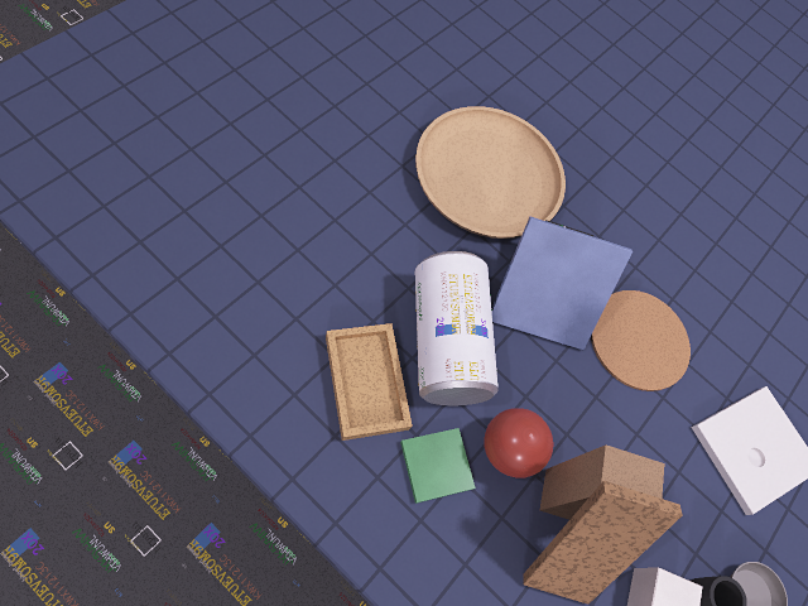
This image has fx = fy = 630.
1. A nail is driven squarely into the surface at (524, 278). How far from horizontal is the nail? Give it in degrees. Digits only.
40
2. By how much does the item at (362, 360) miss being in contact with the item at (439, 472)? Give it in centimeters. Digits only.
0.8
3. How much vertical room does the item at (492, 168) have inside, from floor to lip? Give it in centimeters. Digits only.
1.4
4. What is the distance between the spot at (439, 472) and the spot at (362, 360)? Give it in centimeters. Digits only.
11.5
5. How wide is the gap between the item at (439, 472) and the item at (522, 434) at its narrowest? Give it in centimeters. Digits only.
1.7
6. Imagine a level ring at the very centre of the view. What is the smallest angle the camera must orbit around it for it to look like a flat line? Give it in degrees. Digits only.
64
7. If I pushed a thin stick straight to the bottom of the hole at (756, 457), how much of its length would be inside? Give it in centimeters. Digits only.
0.4
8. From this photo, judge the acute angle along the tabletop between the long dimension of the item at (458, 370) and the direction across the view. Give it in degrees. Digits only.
89
